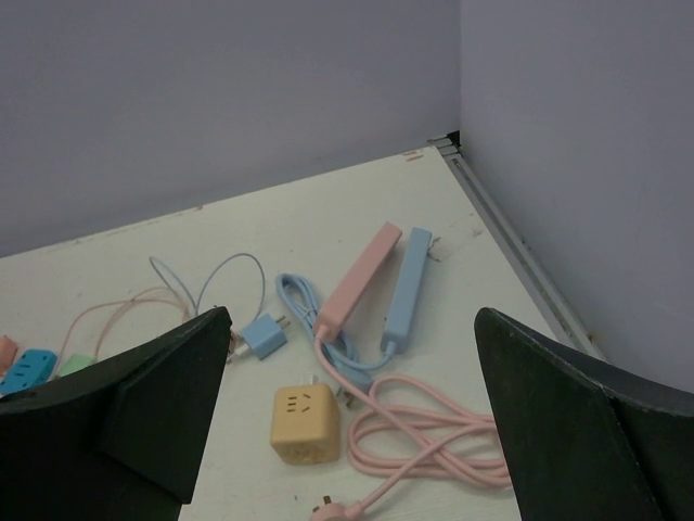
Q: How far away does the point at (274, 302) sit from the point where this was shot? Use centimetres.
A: About 58.0 centimetres
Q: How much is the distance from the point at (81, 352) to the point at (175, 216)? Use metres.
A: About 0.285 metres
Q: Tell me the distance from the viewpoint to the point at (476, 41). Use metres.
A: About 0.644 metres
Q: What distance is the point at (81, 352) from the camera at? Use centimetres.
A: About 58.0 centimetres
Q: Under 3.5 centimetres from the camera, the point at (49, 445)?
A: No
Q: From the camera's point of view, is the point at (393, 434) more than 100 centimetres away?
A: No
